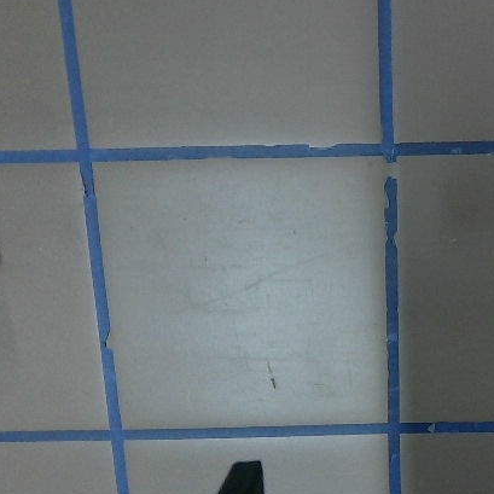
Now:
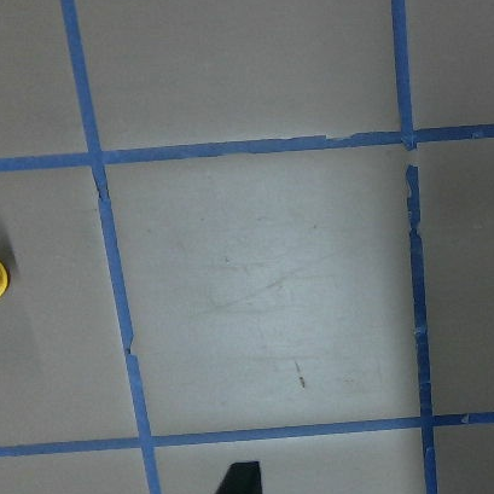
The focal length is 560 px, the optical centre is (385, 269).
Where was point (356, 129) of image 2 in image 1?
[338, 140]
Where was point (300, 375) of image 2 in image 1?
[271, 376]
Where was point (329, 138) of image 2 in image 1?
[311, 147]
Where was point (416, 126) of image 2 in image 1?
[396, 139]
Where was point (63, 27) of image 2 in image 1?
[59, 26]
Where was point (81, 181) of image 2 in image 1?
[68, 177]
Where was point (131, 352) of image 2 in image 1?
[107, 345]
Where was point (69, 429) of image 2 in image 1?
[41, 419]
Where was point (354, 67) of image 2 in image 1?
[339, 80]
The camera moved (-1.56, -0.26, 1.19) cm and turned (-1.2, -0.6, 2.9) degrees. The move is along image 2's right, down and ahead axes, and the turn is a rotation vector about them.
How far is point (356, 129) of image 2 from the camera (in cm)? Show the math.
Match in image 1: (338, 140)
Lens distortion: small
Without the rotation = (338, 140) rotated by (1.2, 0.6, -2.9) degrees = (337, 130)
Shift in x = 337 - 356 = -19 px
Pixels from centre = 337 - 385 = -48 px
Depth = (focal length × move right - pixels from centre × move ahead) / shift = (560 × (-1.56) - (-48) × 1.19) / (-19) = (-873.6 - (-57.12)) / (-19) = -816.48 / (-19) = 43.0 cm
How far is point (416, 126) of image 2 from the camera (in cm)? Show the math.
Match in image 1: (396, 139)
Lens distortion: small
Without the rotation = (396, 139) rotated by (1.2, 0.6, -2.9) degrees = (395, 126)
Shift in x = 395 - 416 = -21 px
Pixels from centre = 395 - 385 = 10 px
Depth = (focal length × move right - pixels from centre × move ahead) / shift = (560 × (-1.56) - 10 × 1.19) / (-21) = (-873.6 - 11.9) / (-21) = -885.5 / (-21) = 42.2 cm
